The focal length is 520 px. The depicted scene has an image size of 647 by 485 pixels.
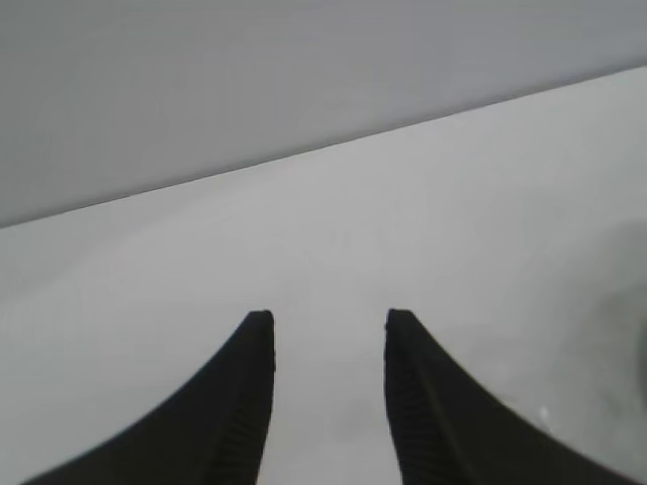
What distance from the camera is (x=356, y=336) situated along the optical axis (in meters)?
0.358

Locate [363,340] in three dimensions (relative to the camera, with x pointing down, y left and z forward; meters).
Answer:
(0.076, -0.023, 0.355)

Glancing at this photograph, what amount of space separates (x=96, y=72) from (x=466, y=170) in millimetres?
304

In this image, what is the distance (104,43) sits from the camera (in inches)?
14.62

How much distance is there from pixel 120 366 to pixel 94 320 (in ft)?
0.166

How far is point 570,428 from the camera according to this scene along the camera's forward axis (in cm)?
30.2

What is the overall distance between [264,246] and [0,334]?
20.8cm

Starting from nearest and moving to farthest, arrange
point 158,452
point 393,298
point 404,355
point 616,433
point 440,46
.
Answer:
point 158,452
point 404,355
point 616,433
point 393,298
point 440,46

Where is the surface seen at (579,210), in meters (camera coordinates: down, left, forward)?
(-0.014, -0.194, 0.408)

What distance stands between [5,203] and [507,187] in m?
0.432

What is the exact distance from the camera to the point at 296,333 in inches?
14.37

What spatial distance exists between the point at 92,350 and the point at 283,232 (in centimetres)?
16.5

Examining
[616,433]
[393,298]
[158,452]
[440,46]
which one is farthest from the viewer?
[440,46]

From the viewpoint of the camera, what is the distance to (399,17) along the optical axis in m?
0.440

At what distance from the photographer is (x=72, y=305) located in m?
0.407

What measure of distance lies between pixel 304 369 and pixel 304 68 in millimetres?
244

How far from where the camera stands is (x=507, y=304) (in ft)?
1.184

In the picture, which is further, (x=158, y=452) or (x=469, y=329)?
(x=469, y=329)

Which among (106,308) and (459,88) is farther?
(459,88)

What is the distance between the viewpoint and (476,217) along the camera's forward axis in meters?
0.415

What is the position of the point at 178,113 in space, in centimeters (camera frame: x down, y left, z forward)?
(-9.6, 12.6, 43.5)

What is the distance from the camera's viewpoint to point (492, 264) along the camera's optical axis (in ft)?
1.260

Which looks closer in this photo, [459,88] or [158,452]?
[158,452]
